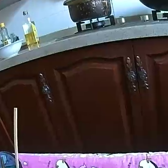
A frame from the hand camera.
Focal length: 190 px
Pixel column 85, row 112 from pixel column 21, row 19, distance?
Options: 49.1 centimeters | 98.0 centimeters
98.0 centimeters
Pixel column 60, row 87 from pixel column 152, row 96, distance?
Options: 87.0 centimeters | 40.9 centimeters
40.9 centimeters
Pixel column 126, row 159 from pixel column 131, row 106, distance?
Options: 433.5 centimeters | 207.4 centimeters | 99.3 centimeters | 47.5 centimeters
47.5 centimeters
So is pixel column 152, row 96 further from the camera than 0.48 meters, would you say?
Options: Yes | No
Yes
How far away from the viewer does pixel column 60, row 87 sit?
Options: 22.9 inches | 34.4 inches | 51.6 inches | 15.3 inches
34.4 inches
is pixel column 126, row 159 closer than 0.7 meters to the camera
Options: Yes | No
Yes
